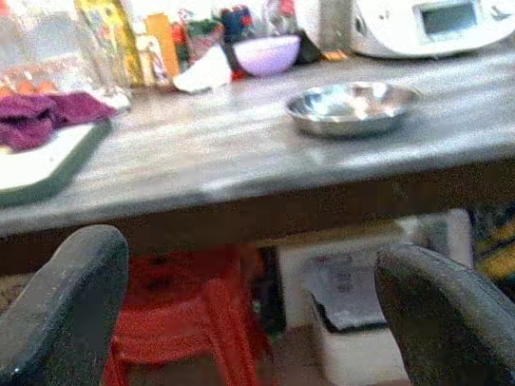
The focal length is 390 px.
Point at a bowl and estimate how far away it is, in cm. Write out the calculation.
Position in the image: (268, 56)
Endpoints: (238, 60), (298, 52)
Apparent span = √((298 - 238)² + (60 - 52)²) = 61 px
Physical span ≈ 12.7 cm
Distance = focal length × physical span / apparent span = 390 × 12.7 / 61 = 81.2 cm
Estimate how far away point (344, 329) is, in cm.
83.5
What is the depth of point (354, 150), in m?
0.40
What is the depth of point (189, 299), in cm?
63.4
